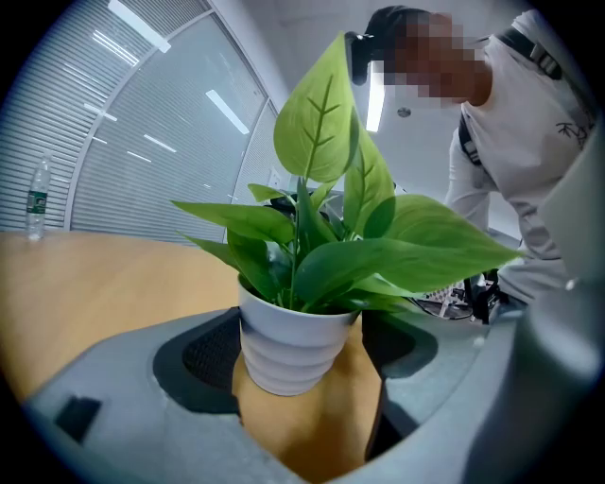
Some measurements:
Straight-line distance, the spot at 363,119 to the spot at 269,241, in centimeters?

313 cm

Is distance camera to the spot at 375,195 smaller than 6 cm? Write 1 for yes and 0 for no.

0

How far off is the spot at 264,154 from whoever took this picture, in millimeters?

1500 mm

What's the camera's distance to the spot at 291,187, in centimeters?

250 cm

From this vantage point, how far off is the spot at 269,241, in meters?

0.10 m

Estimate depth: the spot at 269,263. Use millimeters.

94 mm

